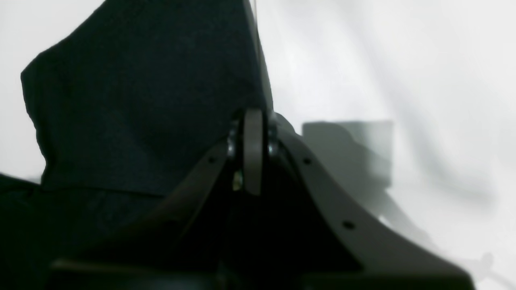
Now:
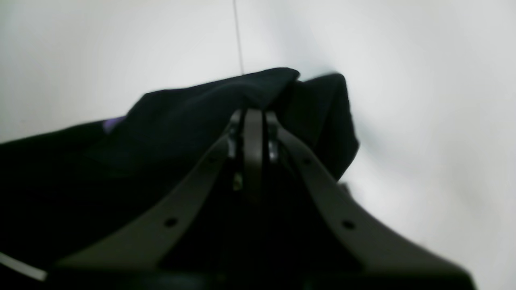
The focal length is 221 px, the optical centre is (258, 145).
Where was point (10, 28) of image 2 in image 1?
out of view
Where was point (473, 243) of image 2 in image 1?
out of view
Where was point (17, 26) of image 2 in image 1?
out of view
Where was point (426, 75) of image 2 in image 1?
out of view
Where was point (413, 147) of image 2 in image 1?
out of view
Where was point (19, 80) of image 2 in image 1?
out of view
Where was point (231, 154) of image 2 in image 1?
on the gripper
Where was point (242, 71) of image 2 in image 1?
out of view
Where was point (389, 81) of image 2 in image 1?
out of view
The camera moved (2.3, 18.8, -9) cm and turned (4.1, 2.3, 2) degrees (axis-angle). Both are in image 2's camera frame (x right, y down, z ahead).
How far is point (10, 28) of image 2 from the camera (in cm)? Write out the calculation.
In image 1: out of view, so can't triangulate
Estimated depth ≈ 27.8 cm
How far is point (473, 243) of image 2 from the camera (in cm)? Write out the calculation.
In image 1: out of view, so can't triangulate
Estimated depth ≈ 17.7 cm
